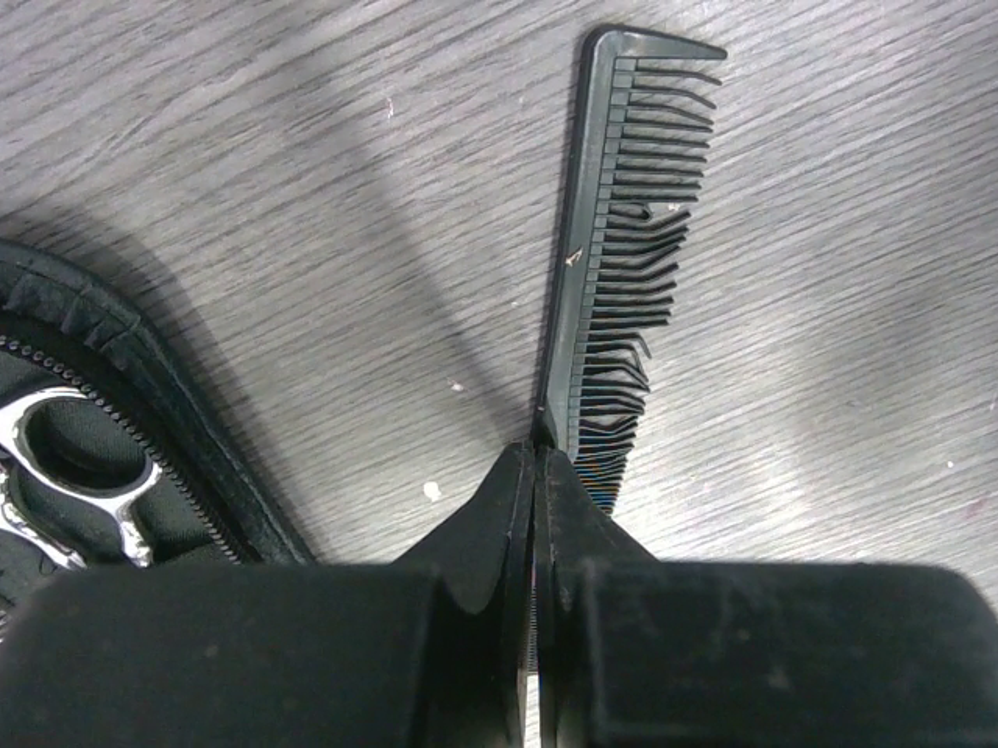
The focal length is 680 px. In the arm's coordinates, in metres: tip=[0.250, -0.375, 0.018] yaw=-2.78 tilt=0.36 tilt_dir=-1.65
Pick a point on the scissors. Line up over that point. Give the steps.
Scissors: at (3, 427)
Spot straight below the gripper: (526, 447)
Error right in the picture ≈ -0.093 m
Error up in the picture ≈ 0.025 m
Picture right, in the arm's axes = (cos(yaw), sin(yaw)) = (cos(-2.78), sin(-2.78)) = (-0.935, -0.354)
Picture up, in the arm's axes = (-sin(yaw), cos(yaw)) = (0.354, -0.935)
Move = error right × picture right + error up × picture up = -0.093 × (-0.935, -0.354) + 0.025 × (0.354, -0.935) = (0.096, 0.010) m
Target = tip + move = (0.250, -0.375) + (0.096, 0.010) = (0.346, -0.365) m
Distance to move = √(0.096² + 0.010²) = 0.097 m
Lined up before the move (within 0.02 m)? 0.097 ≥ 0.02, so no
